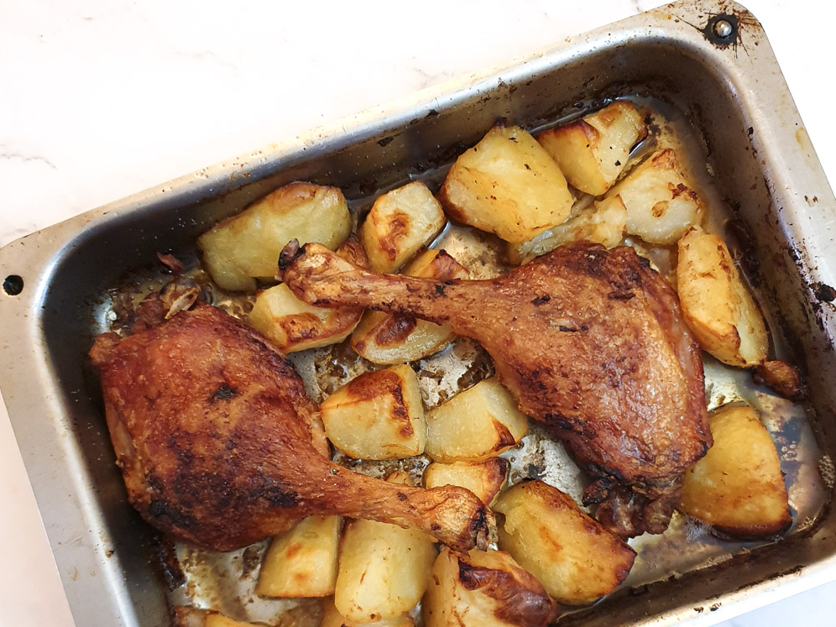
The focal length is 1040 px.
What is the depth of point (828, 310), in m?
0.416
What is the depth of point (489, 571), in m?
0.409
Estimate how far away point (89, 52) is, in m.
0.474
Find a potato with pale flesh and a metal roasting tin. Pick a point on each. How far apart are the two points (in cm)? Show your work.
Potato with pale flesh: pixel (274, 231), depth ≈ 43.0 cm
Metal roasting tin: pixel (373, 152), depth ≈ 43.5 cm
Offset in the image plane ≈ 5.3 cm
Depth offset = 43.5 − 43.0 = 0.5 cm
Straight-line distance = √(offset in the image plane² + depth offset²) = √(5.3² + 0.5²) = 5.3 cm
